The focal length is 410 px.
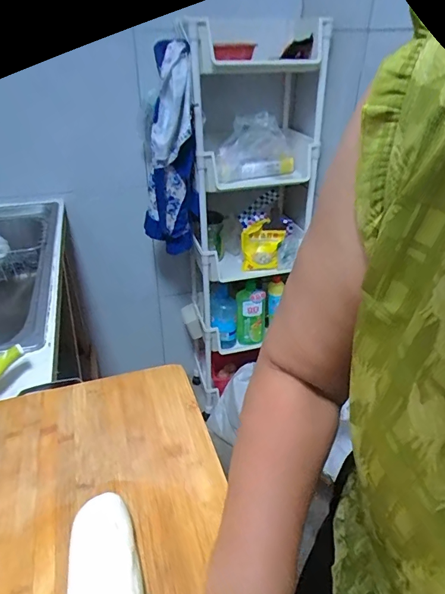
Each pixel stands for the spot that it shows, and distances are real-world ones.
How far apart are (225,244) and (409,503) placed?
114.5 cm

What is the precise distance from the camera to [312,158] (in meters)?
1.087

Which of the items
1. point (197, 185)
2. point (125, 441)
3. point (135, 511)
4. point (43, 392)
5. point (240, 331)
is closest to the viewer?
point (135, 511)

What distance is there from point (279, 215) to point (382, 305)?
40.42 inches

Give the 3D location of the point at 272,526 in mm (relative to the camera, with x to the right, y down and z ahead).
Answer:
(37, 172, 309)

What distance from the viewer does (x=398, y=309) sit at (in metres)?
0.235

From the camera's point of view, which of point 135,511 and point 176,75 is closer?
point 135,511

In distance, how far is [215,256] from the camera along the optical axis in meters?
1.195

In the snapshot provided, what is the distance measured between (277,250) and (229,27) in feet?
1.910

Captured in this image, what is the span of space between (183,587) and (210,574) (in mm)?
83

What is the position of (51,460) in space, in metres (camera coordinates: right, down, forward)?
(-0.186, 0.178, 0.450)

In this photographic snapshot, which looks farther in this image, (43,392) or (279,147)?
(279,147)

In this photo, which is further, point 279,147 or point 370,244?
point 279,147

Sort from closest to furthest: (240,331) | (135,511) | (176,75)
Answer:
(135,511), (176,75), (240,331)

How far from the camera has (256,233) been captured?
1.239 meters

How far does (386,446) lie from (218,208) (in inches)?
44.15

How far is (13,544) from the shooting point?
379mm

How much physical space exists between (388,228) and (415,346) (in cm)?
6.5

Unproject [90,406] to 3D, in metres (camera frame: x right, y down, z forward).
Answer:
(-0.165, 0.138, 0.518)

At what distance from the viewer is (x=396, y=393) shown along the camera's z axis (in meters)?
0.229

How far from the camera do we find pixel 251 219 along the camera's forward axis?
1223 millimetres

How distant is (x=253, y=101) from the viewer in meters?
1.121

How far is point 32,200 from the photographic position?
1.148 meters
